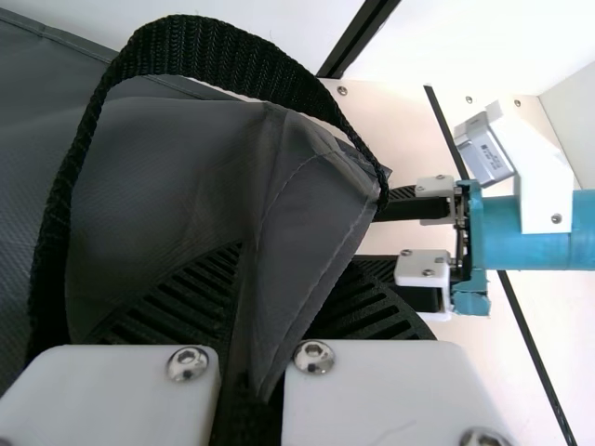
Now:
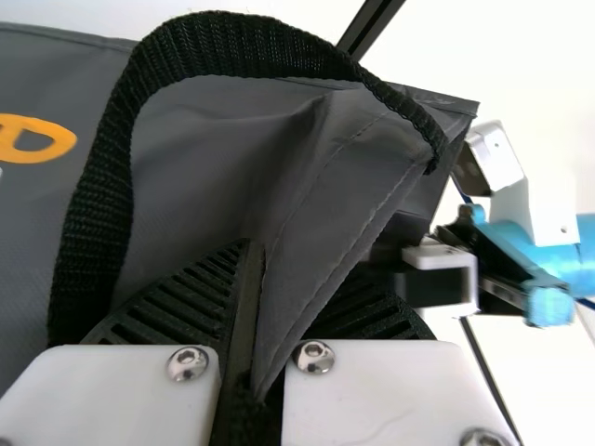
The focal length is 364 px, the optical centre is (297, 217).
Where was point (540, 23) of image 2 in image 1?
out of view
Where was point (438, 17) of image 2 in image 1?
out of view
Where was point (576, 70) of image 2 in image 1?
out of view
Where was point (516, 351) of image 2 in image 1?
[551, 313]
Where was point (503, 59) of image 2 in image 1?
out of view
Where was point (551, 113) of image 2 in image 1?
out of view
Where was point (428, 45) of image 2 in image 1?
out of view
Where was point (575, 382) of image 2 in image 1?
out of view
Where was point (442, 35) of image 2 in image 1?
out of view
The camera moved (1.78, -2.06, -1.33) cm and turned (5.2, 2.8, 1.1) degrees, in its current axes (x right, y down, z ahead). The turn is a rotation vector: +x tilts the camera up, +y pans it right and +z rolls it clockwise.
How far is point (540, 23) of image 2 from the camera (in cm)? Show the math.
Same point in image 1: out of view, so can't triangulate
Depth by eye: about 44.7 cm
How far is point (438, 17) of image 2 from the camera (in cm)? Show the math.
Same point in image 1: out of view, so can't triangulate
Depth by eye: about 38.2 cm
